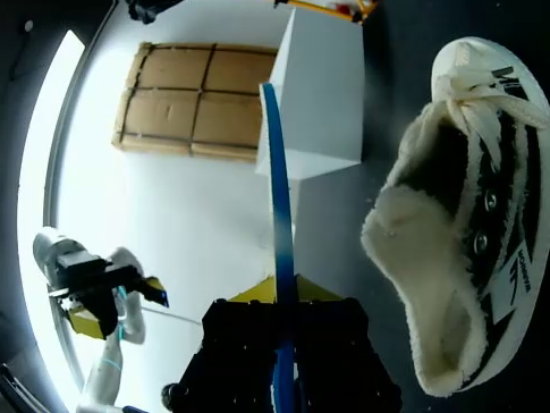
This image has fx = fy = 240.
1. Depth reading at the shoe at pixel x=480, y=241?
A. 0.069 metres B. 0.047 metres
A.
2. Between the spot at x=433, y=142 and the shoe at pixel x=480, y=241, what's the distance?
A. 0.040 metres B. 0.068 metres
B.
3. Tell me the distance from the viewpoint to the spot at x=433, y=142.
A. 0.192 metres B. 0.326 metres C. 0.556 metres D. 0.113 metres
D.
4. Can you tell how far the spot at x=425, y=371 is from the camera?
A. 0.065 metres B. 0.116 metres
B.
